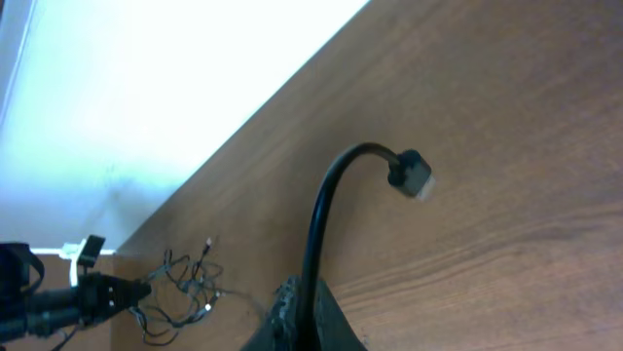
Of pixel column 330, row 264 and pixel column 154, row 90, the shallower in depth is pixel column 330, row 264.
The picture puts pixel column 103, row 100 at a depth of 0.552 m.
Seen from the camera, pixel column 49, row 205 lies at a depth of 0.779 m.
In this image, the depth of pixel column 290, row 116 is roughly 0.580 m.
